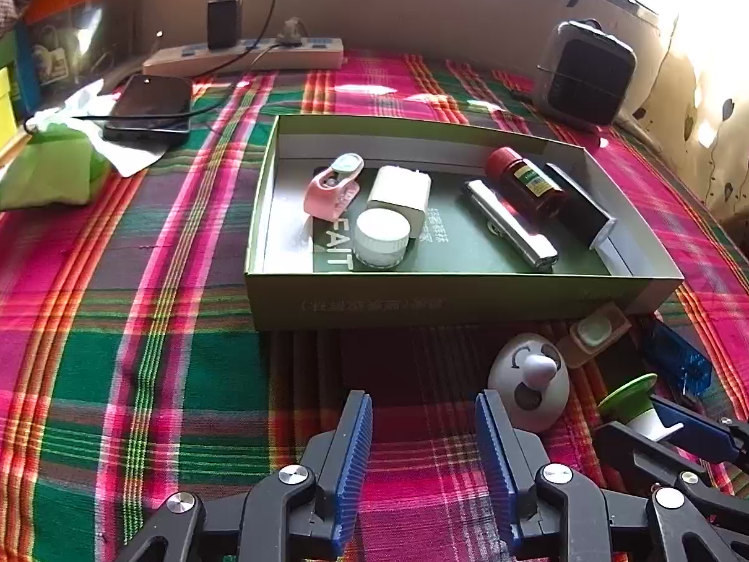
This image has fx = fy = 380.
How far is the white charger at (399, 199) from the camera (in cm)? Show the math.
Actual span ≈ 3.1 cm
Endpoints: (371, 191), (427, 208)
Span in the image = √((427 - 371)² + (208 - 191)²) = 59 px
Depth = focal length × actual span / span in the image = 380 × 3.1 / 59 = 20.0 cm
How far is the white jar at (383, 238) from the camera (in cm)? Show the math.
Actual span ≈ 2.8 cm
Endpoints: (351, 238), (408, 238)
Span in the image = 408 - 351 = 57 px
Depth = focal length × actual span / span in the image = 380 × 2.8 / 57 = 18.7 cm
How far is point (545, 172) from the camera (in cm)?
25.4
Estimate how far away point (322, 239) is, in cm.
19.5
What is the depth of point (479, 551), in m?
0.117
